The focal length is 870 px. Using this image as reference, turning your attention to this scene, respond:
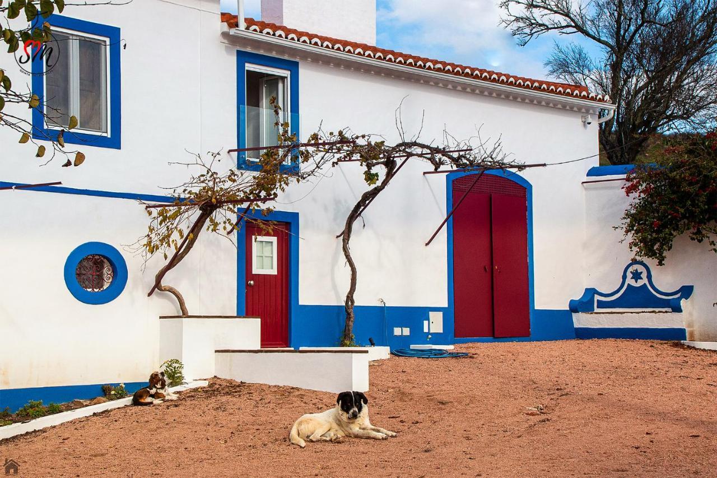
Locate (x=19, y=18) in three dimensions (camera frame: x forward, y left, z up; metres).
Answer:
(10.44, 4.07, 2.64)

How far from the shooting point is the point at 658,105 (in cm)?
2528

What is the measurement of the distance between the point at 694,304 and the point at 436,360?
536cm

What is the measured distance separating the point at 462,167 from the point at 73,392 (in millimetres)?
6415

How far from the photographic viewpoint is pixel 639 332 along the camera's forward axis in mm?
15164

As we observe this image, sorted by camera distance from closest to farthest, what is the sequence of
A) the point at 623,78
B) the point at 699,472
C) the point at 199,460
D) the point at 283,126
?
the point at 699,472
the point at 199,460
the point at 283,126
the point at 623,78

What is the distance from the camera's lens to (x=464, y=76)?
1450 centimetres

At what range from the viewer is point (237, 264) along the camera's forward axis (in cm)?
1220

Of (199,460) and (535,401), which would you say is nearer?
(199,460)

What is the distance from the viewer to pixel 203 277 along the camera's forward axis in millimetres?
11852

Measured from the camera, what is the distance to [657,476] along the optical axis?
617cm

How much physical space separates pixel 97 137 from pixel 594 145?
9576 millimetres

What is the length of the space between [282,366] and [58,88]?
14.6 ft

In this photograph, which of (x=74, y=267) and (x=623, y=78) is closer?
(x=74, y=267)

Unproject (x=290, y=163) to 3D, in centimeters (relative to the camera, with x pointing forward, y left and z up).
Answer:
(1264, 99, 109)

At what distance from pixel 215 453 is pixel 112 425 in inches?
71.7

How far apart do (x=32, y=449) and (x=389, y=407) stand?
3.71 metres

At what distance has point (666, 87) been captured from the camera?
25094 mm

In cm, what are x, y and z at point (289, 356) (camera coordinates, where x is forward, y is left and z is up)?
(1073, 85, -145)

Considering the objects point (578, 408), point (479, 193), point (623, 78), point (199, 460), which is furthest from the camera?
point (623, 78)

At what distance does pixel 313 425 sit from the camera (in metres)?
7.91

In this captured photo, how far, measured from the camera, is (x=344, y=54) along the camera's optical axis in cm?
1306

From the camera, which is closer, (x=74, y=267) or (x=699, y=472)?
(x=699, y=472)
